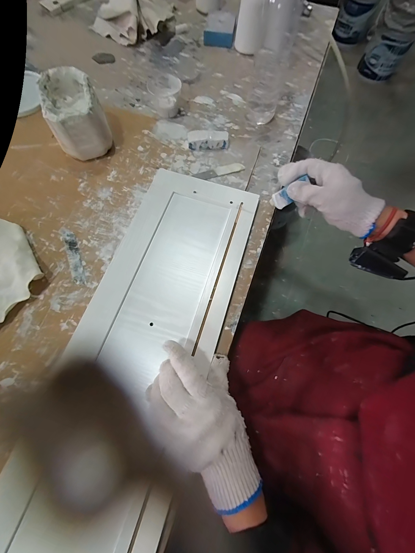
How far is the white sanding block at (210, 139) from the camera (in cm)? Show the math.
Edge pixels: (187, 140), (228, 140)
Physical span ≈ 7.6 cm
Span in the image = 228 − 187 = 41 px
Focal length ≈ 220 px
Depth = focal length × physical span / span in the image = 220 × 7.6 / 41 = 40.8 cm
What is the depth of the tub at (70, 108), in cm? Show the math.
Edge pixels: (52, 68), (94, 159)
Physical span ≈ 16.9 cm
Span in the image = √((94 − 52)² + (159 − 68)²) = 100 px
Depth = focal length × physical span / span in the image = 220 × 16.9 / 100 = 37.2 cm
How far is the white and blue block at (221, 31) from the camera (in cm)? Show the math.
Edge pixels: (219, 10), (219, 47)
Physical span ≈ 8.9 cm
Span in the image = 47 − 10 = 37 px
Depth = focal length × physical span / span in the image = 220 × 8.9 / 37 = 52.9 cm
